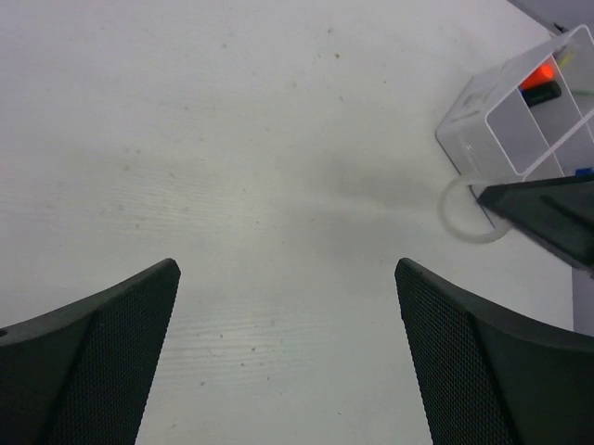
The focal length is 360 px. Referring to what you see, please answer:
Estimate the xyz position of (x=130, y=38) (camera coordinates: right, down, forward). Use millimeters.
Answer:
(-136, -148, 282)

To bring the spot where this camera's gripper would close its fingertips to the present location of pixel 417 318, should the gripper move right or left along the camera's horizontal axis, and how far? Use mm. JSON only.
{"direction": "right", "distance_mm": 48}

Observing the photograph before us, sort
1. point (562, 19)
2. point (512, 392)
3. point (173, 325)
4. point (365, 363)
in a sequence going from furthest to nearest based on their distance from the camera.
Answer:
point (562, 19) > point (365, 363) > point (173, 325) > point (512, 392)

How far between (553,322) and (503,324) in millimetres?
653

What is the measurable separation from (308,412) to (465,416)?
0.954ft

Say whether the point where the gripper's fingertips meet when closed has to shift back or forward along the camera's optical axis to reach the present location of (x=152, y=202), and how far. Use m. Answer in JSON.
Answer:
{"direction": "forward", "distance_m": 0.136}

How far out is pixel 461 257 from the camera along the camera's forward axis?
0.48m

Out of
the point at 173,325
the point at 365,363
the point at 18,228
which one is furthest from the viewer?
the point at 365,363

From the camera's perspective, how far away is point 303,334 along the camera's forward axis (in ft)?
1.14

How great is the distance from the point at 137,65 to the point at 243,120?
9.4cm

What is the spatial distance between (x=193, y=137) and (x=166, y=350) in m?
0.17

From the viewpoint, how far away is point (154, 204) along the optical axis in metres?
0.28

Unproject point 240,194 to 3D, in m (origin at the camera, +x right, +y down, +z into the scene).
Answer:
(-0.055, -0.028, 0.323)

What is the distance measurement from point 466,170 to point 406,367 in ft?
0.86

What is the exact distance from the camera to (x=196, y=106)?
307 millimetres

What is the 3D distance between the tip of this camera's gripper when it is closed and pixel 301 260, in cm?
20.4

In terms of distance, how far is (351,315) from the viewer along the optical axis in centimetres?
38.0

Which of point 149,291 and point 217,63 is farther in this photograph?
point 217,63

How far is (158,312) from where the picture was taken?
0.13 meters

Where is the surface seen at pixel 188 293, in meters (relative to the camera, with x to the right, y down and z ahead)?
(-0.093, 0.056, 0.295)

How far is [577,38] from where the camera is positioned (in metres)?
0.42

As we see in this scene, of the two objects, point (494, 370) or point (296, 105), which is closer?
point (494, 370)

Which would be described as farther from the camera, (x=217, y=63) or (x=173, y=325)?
(x=217, y=63)

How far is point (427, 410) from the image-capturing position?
118mm

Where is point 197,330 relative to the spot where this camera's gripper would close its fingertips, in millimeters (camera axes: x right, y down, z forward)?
(-79, 62, 149)

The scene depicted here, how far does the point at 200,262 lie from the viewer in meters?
0.30

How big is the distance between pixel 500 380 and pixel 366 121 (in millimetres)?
364
